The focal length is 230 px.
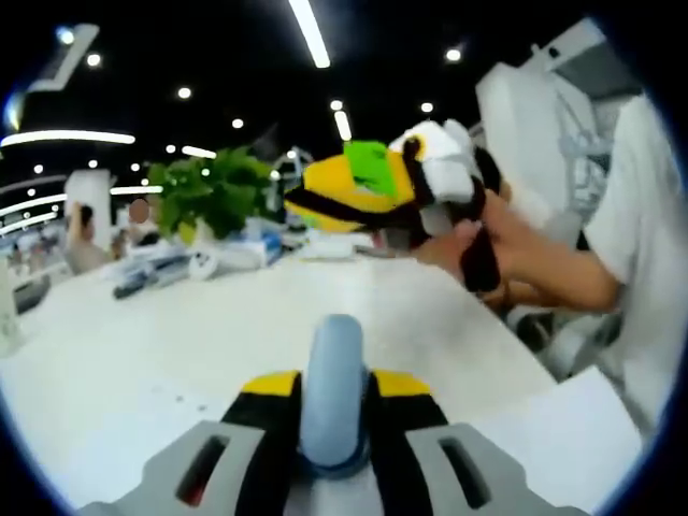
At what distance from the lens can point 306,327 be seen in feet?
0.67

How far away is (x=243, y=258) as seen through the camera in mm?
403

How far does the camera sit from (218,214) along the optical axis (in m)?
0.40

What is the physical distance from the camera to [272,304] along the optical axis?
258mm

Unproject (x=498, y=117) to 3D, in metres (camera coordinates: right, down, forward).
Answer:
(1.827, -1.744, 1.776)

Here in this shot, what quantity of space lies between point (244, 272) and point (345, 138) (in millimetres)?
5186

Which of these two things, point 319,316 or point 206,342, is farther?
point 319,316

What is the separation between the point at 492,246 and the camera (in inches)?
6.36

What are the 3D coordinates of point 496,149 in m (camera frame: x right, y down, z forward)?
(1.872, -1.419, 2.048)

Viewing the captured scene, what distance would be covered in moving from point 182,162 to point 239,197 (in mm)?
168

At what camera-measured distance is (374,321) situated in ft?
0.69

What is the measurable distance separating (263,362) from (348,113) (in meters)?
4.52

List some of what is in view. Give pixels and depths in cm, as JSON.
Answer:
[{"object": "white bench", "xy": [161, 333], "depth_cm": 17.5}, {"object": "pale blue punch handle", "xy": [331, 381], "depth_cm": 7.1}, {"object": "green plant", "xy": [210, 190], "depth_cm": 35.4}]

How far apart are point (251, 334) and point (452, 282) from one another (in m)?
0.27

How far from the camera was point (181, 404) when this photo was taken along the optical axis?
0.317ft

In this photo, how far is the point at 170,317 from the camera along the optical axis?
0.21m

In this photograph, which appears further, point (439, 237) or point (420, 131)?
point (420, 131)

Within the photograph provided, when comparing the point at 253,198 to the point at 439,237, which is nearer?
the point at 439,237
